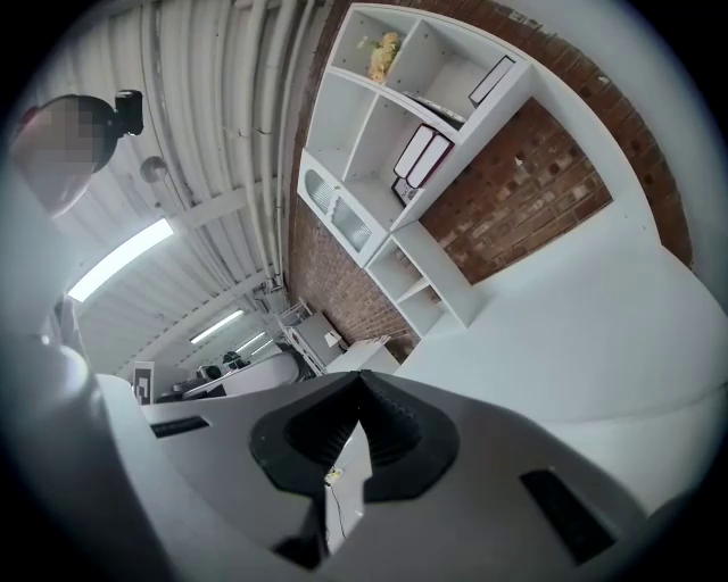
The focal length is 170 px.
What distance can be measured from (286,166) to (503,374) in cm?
204.7

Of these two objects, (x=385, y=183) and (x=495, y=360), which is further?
(x=385, y=183)

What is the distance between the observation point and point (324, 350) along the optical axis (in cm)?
247.5

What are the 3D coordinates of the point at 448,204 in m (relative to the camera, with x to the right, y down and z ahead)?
(0.400, -0.399, 0.720)

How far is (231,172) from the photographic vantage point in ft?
4.19

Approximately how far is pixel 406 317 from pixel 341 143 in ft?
3.42

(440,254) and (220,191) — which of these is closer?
(440,254)

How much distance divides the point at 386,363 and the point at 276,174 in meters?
2.06

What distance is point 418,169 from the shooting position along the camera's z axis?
442 millimetres

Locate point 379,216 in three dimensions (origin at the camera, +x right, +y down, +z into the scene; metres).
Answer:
(0.065, -0.303, 0.693)

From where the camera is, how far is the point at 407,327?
1.47m

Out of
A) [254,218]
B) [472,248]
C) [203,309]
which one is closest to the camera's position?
[472,248]

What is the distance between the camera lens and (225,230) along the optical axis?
1778 mm

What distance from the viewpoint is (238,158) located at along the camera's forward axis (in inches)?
47.64

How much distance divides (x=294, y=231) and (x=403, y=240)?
6.090 ft

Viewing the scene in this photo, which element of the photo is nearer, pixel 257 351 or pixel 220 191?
pixel 220 191

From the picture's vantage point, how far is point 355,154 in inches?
23.25

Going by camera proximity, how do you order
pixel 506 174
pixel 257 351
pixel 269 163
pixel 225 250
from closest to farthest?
pixel 506 174, pixel 269 163, pixel 225 250, pixel 257 351

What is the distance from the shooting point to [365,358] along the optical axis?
4.679ft

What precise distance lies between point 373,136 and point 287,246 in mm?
2323

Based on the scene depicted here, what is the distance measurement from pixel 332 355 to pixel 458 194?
2460 millimetres

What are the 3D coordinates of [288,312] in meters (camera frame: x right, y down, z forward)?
(-1.438, 0.449, 3.117)

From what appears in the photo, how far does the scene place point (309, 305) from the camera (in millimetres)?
3263
